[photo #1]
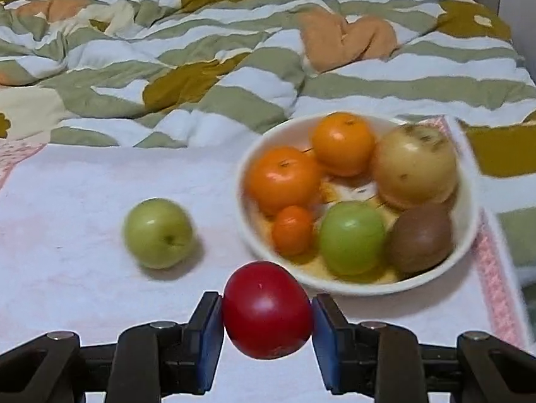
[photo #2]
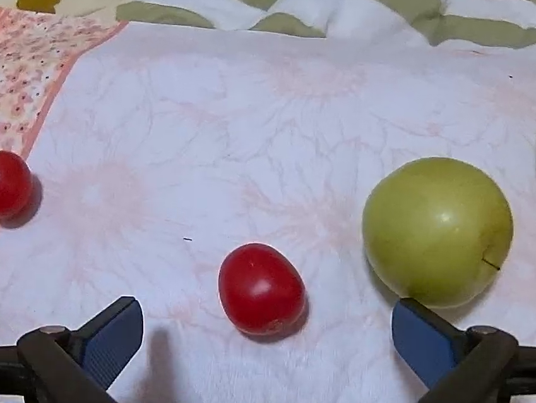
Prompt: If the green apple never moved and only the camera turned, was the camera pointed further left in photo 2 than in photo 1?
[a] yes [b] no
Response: a

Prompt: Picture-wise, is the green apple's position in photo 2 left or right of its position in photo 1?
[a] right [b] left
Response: a

